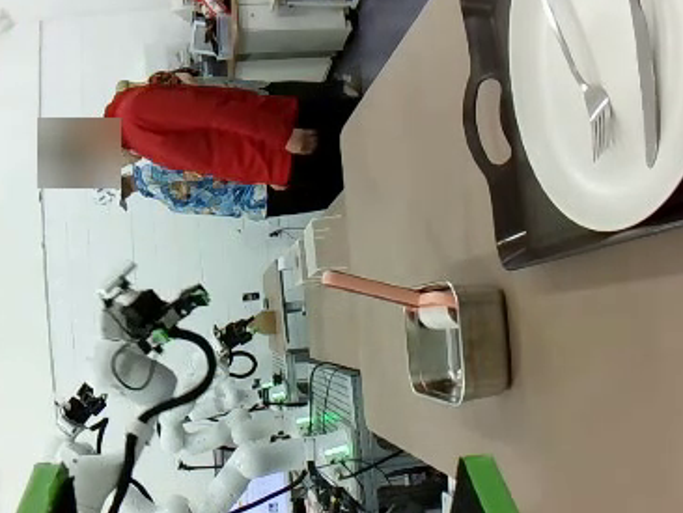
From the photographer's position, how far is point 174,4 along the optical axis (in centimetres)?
542.3

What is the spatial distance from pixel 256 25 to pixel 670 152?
15.587 ft

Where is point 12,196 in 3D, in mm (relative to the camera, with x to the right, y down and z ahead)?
(-2594, -505, 4907)

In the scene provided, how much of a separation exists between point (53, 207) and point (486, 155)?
4969 mm

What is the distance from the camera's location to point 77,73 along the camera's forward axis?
5.21 meters

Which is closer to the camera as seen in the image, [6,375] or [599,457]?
[599,457]

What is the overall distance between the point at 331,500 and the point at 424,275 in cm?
179.3

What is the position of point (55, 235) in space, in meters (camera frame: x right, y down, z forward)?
(-2.232, -0.181, 4.962)

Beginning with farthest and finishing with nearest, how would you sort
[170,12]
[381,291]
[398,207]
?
[170,12], [398,207], [381,291]

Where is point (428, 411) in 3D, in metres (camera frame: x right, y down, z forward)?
(0.124, 0.215, 0.925)

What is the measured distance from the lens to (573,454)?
540 millimetres

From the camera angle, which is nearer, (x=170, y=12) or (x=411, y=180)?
(x=411, y=180)

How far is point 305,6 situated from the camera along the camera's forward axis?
4809 mm

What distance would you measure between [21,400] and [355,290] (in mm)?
4768

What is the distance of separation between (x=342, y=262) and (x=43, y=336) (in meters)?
3.54

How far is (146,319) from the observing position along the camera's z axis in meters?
1.10

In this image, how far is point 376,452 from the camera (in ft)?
7.19

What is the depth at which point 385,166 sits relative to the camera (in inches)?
41.61

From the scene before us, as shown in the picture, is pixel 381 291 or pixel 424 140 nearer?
pixel 381 291

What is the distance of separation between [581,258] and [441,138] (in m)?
0.33

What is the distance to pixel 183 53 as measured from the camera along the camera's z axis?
18.129 ft

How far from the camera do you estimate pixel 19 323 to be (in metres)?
4.78

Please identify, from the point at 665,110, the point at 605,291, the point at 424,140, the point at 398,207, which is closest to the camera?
the point at 665,110
